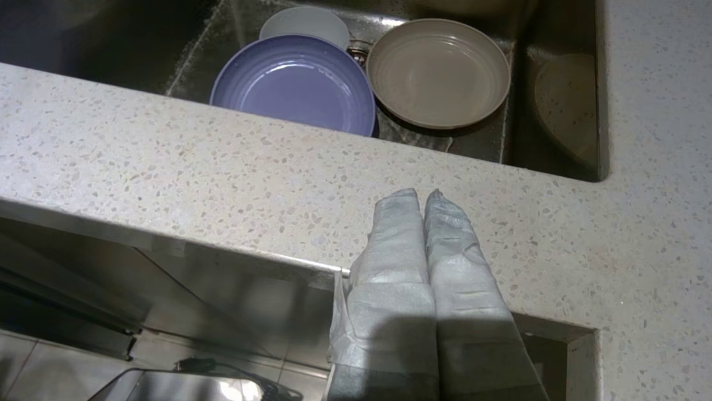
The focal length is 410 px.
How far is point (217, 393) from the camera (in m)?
0.756
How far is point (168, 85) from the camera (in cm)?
55.7
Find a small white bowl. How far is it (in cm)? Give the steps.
Location: (288, 24)
Edges: (267, 20), (348, 31)
Apparent size = sqrt((348 - 267)^2 + (31 - 20)^2) = 82 px
Actual size: about 11.8 cm
Depth = focal length * actual size / apparent size = 410 * 11.8 / 82 = 59.0 cm
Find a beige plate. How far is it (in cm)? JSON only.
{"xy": [439, 75], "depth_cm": 58.4}
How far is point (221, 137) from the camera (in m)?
0.274
